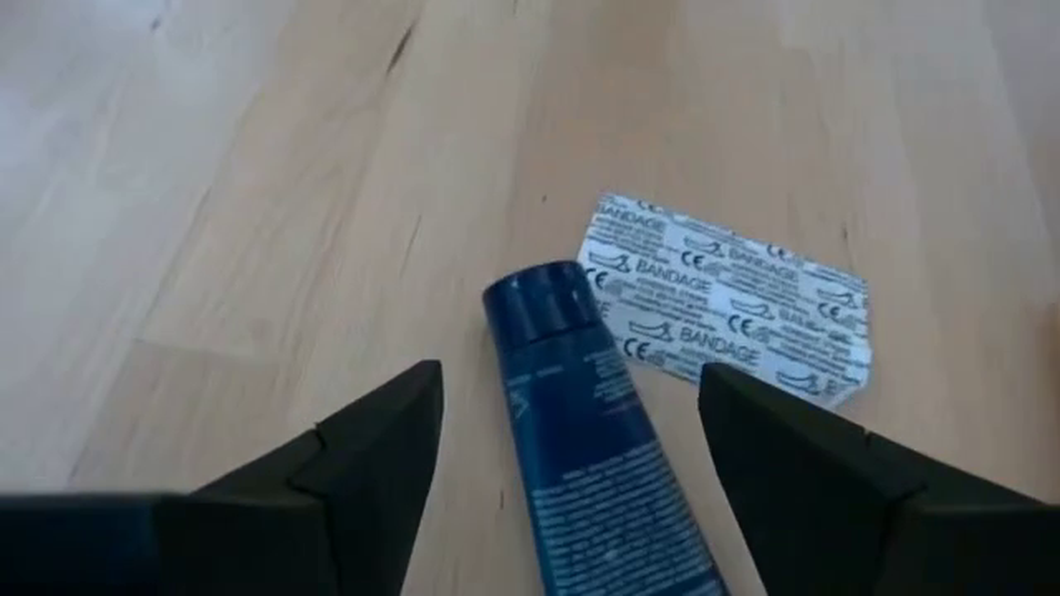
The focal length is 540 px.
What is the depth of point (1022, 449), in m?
0.153
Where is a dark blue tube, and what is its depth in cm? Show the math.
Position in the image: (620, 543)
Endpoints: (523, 476), (649, 420)
Size in the image = √((649 − 523)² + (476 − 420)²) = 138 px
Real size ≈ 3.3 cm
Distance from the camera = focal length × real size ÷ size in the image = 540 × 3.3 ÷ 138 = 12.9 cm
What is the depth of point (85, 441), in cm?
13.4
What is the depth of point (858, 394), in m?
0.156
